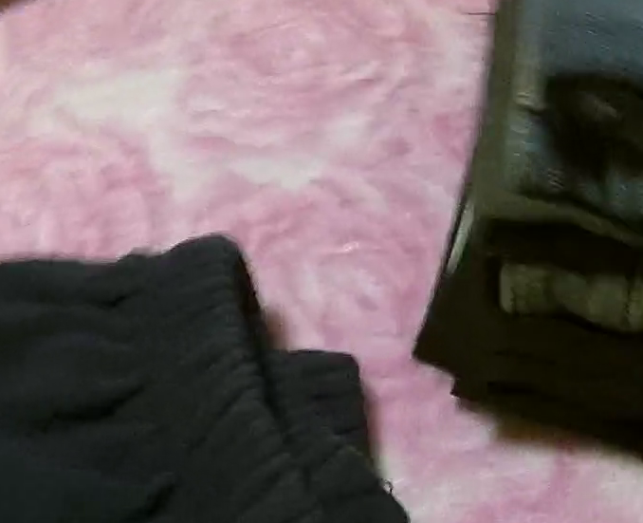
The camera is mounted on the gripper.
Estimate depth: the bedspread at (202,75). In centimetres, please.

Estimated at 31.8 centimetres.

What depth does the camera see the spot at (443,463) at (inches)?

The spot at (443,463) sits about 7.7 inches away.

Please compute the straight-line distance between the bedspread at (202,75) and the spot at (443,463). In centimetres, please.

Somewhere around 21.0 centimetres.

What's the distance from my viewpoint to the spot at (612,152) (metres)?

The spot at (612,152) sits about 0.147 metres away.

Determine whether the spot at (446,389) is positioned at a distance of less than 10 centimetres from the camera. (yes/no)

no

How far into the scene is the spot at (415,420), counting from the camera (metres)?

0.204 metres, roughly.

